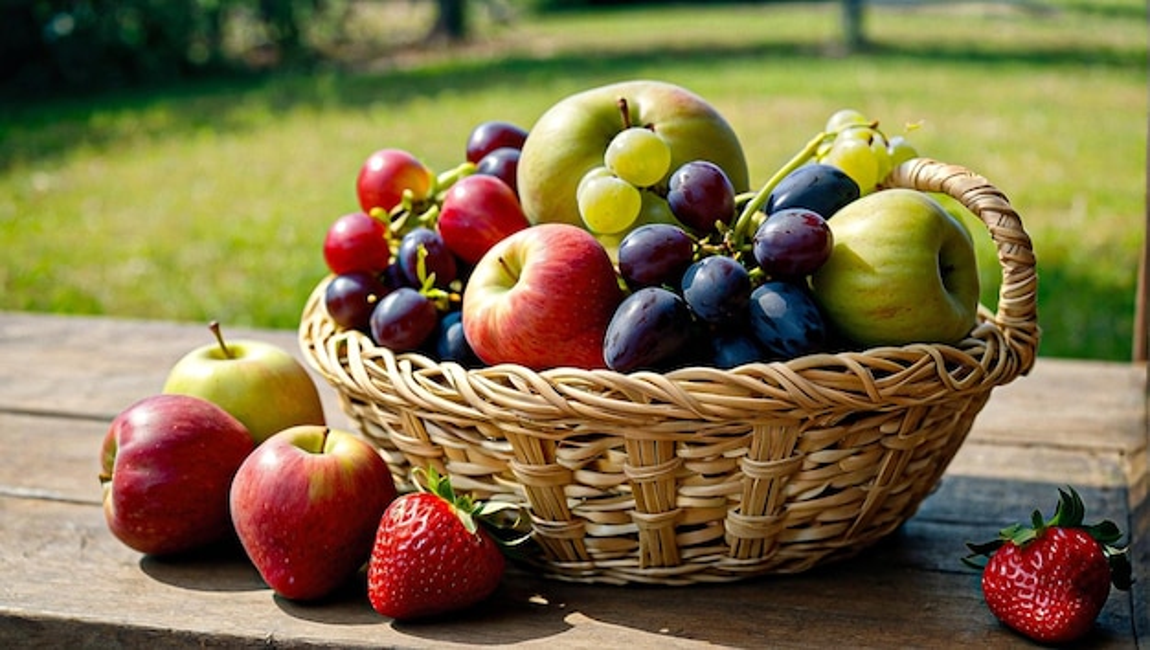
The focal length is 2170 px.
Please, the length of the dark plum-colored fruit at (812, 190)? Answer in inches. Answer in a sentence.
Measured along its longest side, the dark plum-colored fruit at (812, 190) is about 1.7in.
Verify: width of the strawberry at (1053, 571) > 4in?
No
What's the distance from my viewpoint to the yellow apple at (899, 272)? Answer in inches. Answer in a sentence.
The range from the camera to the yellow apple at (899, 272) is 39.5in.
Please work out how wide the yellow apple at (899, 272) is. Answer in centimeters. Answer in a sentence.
The real-world width of the yellow apple at (899, 272) is close to 7.8cm.
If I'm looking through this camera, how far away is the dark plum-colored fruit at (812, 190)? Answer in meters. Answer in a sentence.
From the viewpoint of this photo, the dark plum-colored fruit at (812, 190) is 1.045m away.
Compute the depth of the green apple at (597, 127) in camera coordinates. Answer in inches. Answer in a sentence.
The camera sees the green apple at (597, 127) at a depth of 43.7in.
